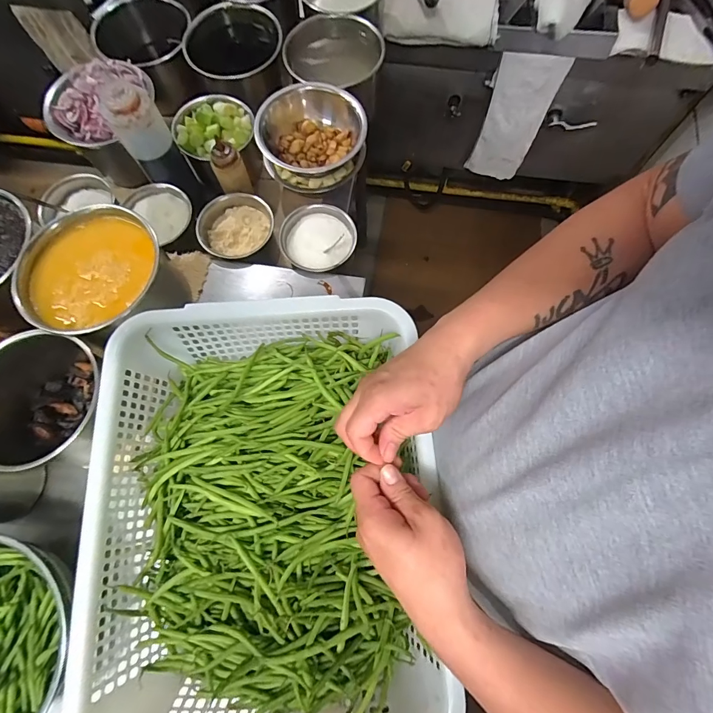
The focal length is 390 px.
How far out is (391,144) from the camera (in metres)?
1.19

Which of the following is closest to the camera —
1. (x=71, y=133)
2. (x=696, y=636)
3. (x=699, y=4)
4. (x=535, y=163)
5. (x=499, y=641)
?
(x=696, y=636)

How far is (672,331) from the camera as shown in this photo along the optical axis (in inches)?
7.97

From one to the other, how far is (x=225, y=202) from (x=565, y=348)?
55.1 cm

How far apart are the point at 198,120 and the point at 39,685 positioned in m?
0.75

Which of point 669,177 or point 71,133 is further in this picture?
point 71,133

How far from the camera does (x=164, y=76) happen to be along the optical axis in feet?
2.40

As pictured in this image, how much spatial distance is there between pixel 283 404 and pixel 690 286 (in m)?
0.38

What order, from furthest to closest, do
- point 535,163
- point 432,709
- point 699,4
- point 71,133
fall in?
point 535,163 → point 699,4 → point 71,133 → point 432,709

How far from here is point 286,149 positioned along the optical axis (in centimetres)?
64.8

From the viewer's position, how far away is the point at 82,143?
62.4 cm

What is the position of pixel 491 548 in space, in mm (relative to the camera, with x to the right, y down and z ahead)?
(107, 152, 311)

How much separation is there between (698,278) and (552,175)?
118.4 cm

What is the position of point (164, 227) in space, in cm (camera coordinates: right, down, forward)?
(-30.8, -20.7, 62.8)

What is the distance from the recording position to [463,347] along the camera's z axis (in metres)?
0.34

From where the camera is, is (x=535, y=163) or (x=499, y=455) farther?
(x=535, y=163)

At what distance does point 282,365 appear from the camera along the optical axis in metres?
0.48

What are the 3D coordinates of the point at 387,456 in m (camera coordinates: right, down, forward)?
(0.027, 0.089, 0.350)

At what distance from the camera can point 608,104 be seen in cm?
92.4

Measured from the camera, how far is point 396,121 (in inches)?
42.59

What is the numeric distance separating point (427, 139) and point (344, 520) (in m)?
1.08

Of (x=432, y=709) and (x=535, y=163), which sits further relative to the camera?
(x=535, y=163)

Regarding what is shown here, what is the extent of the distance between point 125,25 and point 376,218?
1.01 metres
